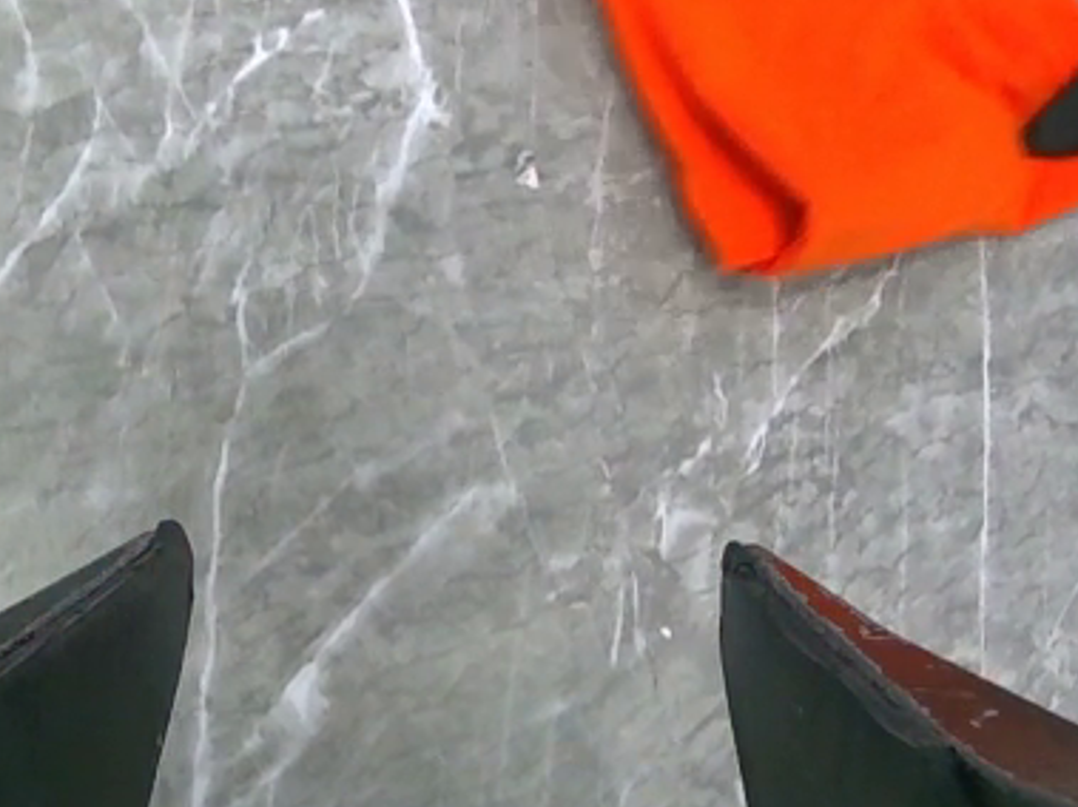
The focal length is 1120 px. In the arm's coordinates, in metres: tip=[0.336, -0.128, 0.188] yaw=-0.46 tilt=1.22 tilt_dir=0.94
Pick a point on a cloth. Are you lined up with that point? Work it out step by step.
Cloth: at (846, 9)
Going straight down, the gripper lands at: (207, 667)
Offset right in the image ≈ 0.217 m
Offset up in the image ≈ 0.261 m
Image right, in the arm's axes = (cos(yaw), sin(yaw)) = (cos(-0.46), sin(-0.46)) = (0.896, -0.444)
Image up, in the arm's axes = (-sin(yaw), cos(yaw)) = (0.444, 0.896)
Move = offset right × image right + offset up × image up = 0.217 × (0.896, -0.444) + 0.261 × (0.444, 0.896) = (0.310, 0.138) m
Goal = tip + move = (0.336, -0.128) + (0.310, 0.138) = (0.646, 0.010) m
Length of the move = √(0.310² + 0.138²) = 0.339 m
Lined up (within 0.02 m)? 0.339 ≥ 0.02, so no
